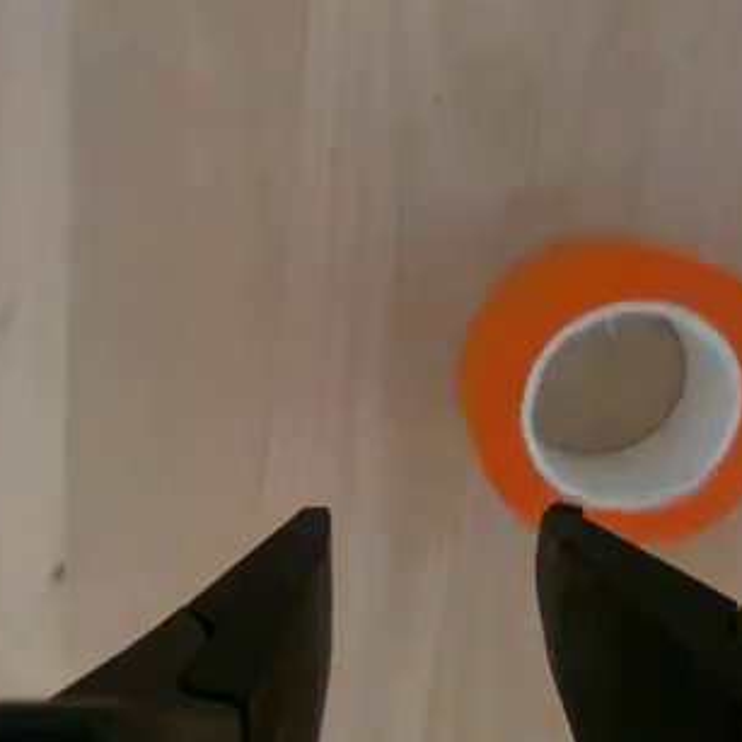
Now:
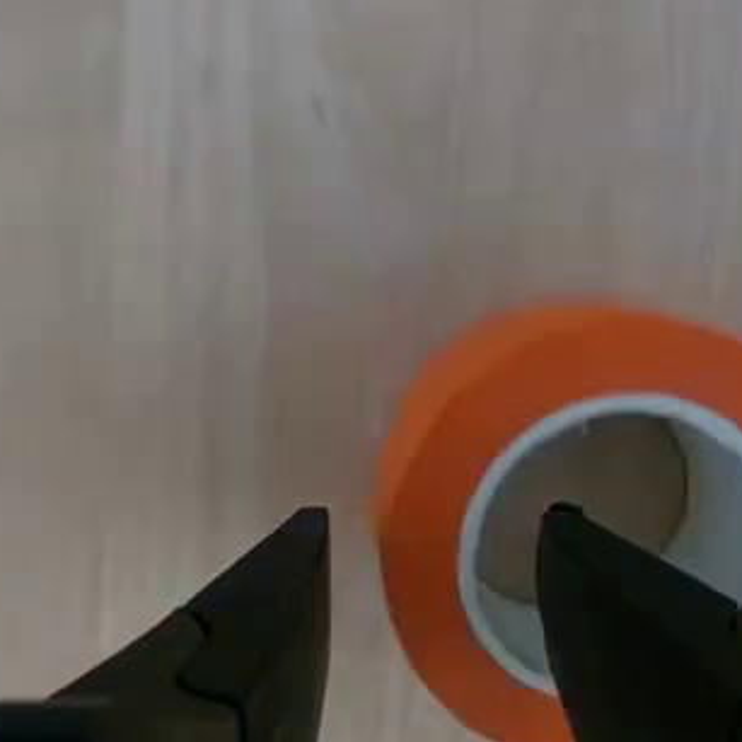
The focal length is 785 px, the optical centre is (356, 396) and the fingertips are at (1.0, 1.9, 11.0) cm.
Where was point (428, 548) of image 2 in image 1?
[499, 413]
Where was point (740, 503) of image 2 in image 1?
[717, 379]
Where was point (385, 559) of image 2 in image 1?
[469, 418]
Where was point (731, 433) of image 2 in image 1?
[710, 332]
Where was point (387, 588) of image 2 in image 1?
[471, 435]
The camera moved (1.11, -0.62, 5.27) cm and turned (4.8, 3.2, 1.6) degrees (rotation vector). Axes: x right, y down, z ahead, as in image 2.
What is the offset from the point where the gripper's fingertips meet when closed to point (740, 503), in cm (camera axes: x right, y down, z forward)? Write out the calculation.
In image 1: (717, 379)
Lens distortion: small
With the camera's turn undone = (717, 379) rotated by (-4.8, -3.2, -1.6) degrees = (666, 435)
Disparity in x = 666 - 740 = -74 px
Pixels from centre = 666 - 356 = 310 px
Depth = (focal length × move right - pixels from centre × move ahead) / disparity = (785 × 1.11 - 310 × 5.27) / (-74) = (871.35 - 1633.7) / (-74) = -762.35 / (-74) = 10.3 cm
Right of the camera = (x - centre x) × depth / focal length = (740 - 356) × 10.3 / 785 = 5.0 cm
Down from the camera = (y - centre y) × depth / focal length = (503 - 396) × 10.3 / 785 = 1.4 cm
From the fingertips = (right, down, depth) - fingertips = (5.0, 1.4, 10.3) - (1.0, 1.9, 11.0) = (4.0, -0.5, -0.7) cm
Between the fingers? maybe
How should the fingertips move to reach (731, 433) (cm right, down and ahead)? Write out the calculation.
In image 1: (710, 332)
Lens distortion: small
With the camera's turn undone = (710, 332) rotated by (-4.8, -3.2, -1.6) degrees = (656, 390)
Disparity in x = 656 - 731 = -75 px
Pixels from centre = 656 - 356 = 300 px
Depth = (focal length × move right - pixels from centre × move ahead) / disparity = (785 × 1.11 - 300 × 5.27) / (-75) = (871.35 - 1581) / (-75) = -709.65 / (-75) = 9.5 cm
Right of the camera = (x - centre x) × depth / focal length = (731 - 356) × 9.5 / 785 = 4.5 cm
Down from the camera = (y - centre y) × depth / focal length = (433 - 396) × 9.5 / 785 = 0.4 cm
From the fingertips = (right, down, depth) - fingertips = (4.5, 0.4, 9.5) - (1.0, 1.9, 11.0) = (3.5, -1.5, -1.5) cm
Between the fingers? no
